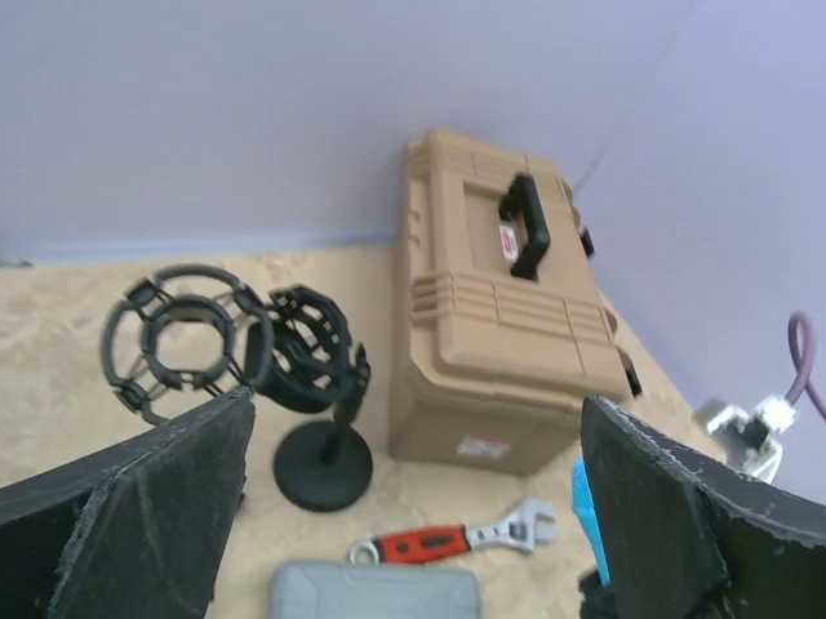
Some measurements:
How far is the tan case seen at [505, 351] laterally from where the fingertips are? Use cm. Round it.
Right 6 cm
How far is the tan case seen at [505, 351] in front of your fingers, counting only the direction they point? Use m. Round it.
Approx. 0.25 m
